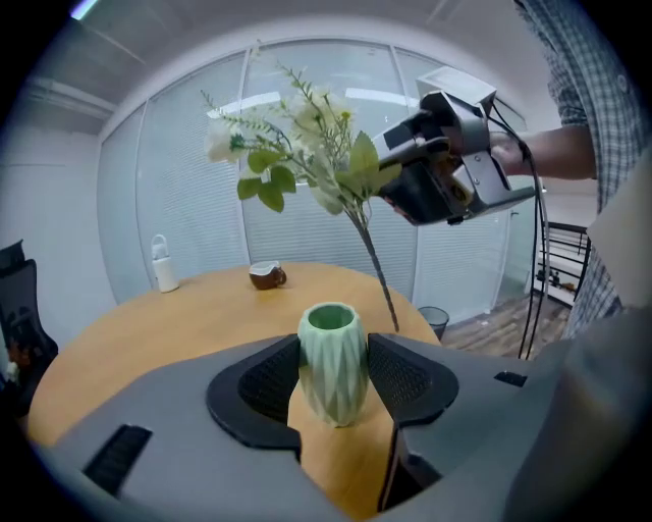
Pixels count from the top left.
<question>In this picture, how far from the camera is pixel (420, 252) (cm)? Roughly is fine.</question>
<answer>roughly 93 centimetres</answer>
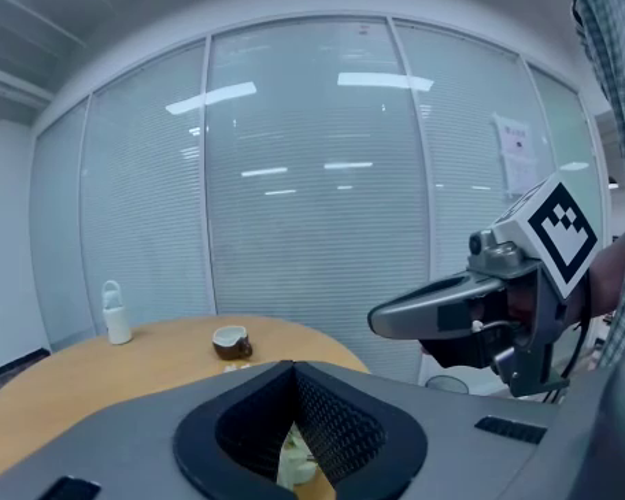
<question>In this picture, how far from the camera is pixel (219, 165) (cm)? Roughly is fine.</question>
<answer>roughly 92 centimetres</answer>
